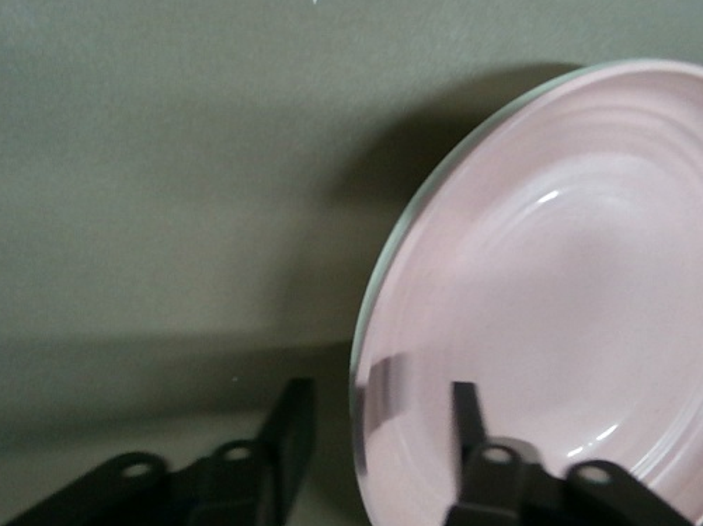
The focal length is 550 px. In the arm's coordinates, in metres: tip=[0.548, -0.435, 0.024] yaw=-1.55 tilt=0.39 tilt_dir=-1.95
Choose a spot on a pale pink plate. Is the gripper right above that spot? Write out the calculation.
Pale pink plate: pixel (602, 261)
Going straight down, the gripper lands at: (380, 427)
Offset right in the picture ≈ 0.086 m
Offset up in the picture ≈ 0.040 m
Picture right, in the arm's axes = (cos(yaw), sin(yaw)) = (cos(-1.55), sin(-1.55)) = (0.021, -1.000)
Picture up, in the arm's axes = (-sin(yaw), cos(yaw)) = (1.000, 0.021)
Move = offset right × picture right + offset up × picture up = 0.086 × (0.021, -1.000) + 0.040 × (1.000, 0.021) = (0.042, -0.085) m
New position = tip + move = (0.548, -0.435) + (0.042, -0.085) = (0.590, -0.520) m
Length of the move = √(0.042² + (-0.085)²) = 0.095 m
Lined up (within 0.02 m)? 0.095 ≥ 0.02, so no
